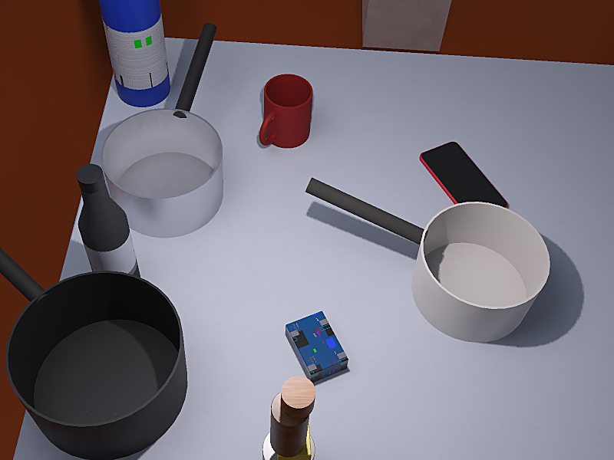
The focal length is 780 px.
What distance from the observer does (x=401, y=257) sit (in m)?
1.13

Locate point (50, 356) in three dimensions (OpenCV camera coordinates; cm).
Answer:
(-33.1, 16.3, 100.8)

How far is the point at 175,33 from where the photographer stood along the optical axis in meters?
2.39

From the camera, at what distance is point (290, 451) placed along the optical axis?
0.84 meters

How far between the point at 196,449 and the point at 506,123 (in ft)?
2.40

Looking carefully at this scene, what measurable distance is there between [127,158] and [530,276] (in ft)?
2.02

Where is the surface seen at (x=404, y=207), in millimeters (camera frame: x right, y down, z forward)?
(148, -34, 1185)

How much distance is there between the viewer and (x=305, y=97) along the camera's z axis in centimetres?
123.1

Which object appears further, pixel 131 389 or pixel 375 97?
pixel 375 97

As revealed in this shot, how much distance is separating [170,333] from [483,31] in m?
1.80

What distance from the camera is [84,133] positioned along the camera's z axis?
213.0 centimetres

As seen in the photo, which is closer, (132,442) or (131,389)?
(132,442)

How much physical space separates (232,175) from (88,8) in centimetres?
148.4

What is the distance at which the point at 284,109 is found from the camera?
1.17m

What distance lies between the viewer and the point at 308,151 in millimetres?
1241

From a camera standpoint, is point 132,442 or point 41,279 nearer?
point 132,442

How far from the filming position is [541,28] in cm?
248.6
